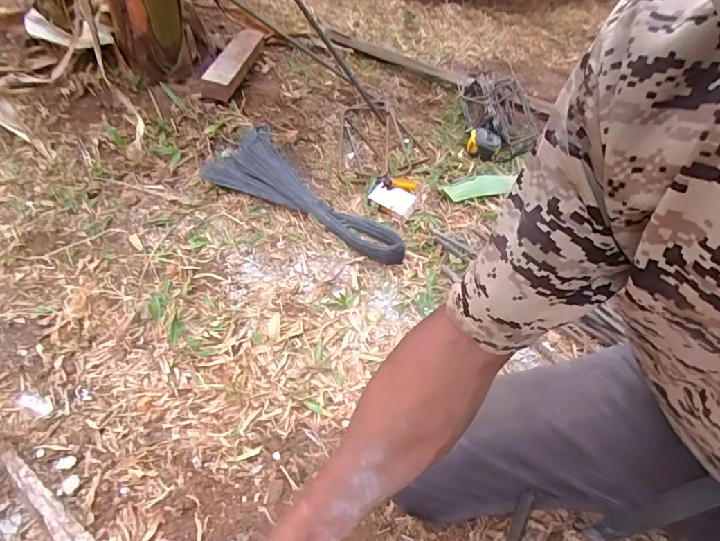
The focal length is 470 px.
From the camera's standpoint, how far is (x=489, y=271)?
334 millimetres

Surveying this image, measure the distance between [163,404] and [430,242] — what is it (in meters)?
0.56

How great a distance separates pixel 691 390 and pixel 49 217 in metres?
1.02

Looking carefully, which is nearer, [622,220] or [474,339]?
[622,220]

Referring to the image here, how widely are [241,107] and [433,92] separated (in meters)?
0.54

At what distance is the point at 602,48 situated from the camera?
24.6 centimetres

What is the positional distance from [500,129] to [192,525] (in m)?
1.04

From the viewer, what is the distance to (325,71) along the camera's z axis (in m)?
1.29

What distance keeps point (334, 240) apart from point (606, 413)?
579 millimetres

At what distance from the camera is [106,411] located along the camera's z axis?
0.68 metres

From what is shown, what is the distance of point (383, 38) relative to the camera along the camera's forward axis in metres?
1.53

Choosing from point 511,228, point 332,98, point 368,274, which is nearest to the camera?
point 511,228

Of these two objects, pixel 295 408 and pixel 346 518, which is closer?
pixel 346 518

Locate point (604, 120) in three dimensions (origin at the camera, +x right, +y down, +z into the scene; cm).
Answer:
(12.7, -7.8, 24.5)

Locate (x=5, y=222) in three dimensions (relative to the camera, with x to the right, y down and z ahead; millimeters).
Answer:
(-671, -89, 901)

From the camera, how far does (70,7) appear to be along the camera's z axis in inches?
44.90

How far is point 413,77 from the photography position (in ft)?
4.50

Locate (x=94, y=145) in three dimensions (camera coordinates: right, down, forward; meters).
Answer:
(-0.554, -0.258, 0.998)

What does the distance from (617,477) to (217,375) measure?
21.61 inches

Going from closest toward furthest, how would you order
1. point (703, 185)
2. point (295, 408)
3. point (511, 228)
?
point (703, 185) < point (511, 228) < point (295, 408)

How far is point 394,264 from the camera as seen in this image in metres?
0.90

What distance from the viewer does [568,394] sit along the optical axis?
0.50 metres

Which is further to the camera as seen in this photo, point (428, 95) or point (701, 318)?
point (428, 95)
